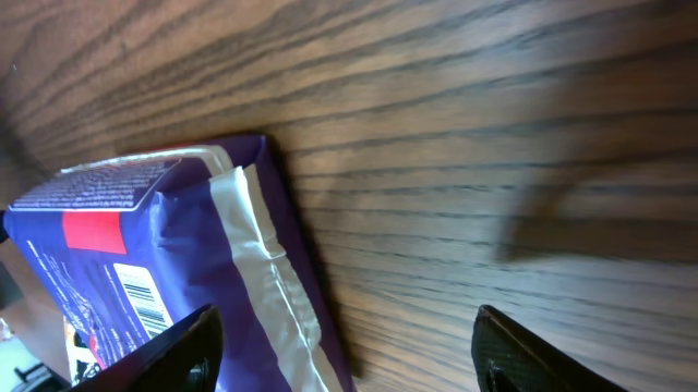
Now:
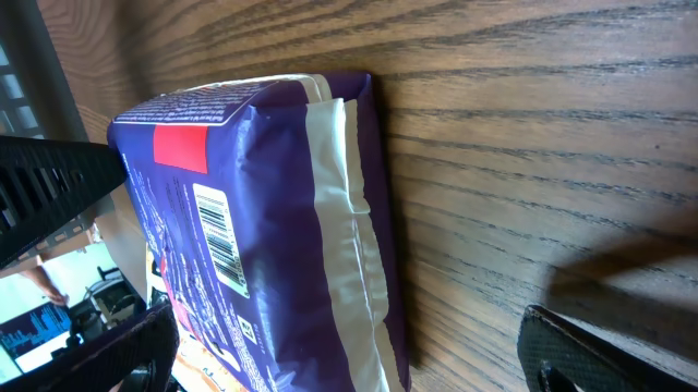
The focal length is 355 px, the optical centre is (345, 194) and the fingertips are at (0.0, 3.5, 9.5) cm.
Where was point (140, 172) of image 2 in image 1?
[52, 257]
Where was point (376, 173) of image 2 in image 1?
[285, 216]
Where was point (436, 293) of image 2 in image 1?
[366, 306]
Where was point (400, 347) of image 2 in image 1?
[340, 363]
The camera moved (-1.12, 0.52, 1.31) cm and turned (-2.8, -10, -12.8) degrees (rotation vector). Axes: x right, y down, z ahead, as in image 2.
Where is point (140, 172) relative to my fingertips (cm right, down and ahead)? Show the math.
In image 1: (52, 257)
Lens distortion: small
With the camera's turn undone = (52, 257) rotated by (2.8, 10, 12.8) degrees = (140, 181)
Parallax in y = 181 - 172 = 9 px, too small to triangulate
Estimated depth ≈ 13.6 cm
Right of the camera ≈ -8.0 cm
Down from the camera ≈ -0.9 cm
Offset = (right, down, depth) - fingertips = (-8.0, -0.9, 13.6) - (0.0, 3.5, 9.5) = (-8.0, -4.4, 4.1) cm
Between the fingers? no
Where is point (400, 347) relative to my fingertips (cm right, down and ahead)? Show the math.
In image 1: (340, 363)
Lens distortion: small
With the camera's turn undone = (340, 363) rotated by (2.8, 10, 12.8) degrees = (366, 345)
Parallax in x = 366 - 400 = -34 px
Pixels from centre = 366 - 345 = 21 px
Depth = (focal length · move right - pixels from centre · move ahead) / parallax = (355 · (-1.12) - 21 · 1.31) / (-34) = (-397.6 - 27.51) / (-34) = -425.11 / (-34) = 12.5 cm
Right of the camera = (x - centre x) · depth / focal length = (400 - 345) · 12.5 / 355 = 1.9 cm
Down from the camera = (y - centre y) · depth / focal length = (347 - 194) · 12.5 / 355 = 5.4 cm
Offset = (right, down, depth) - fingertips = (1.9, 5.4, 12.5) - (0.0, 3.5, 9.5) = (1.9, 1.9, 3.0) cm
Between the fingers? no
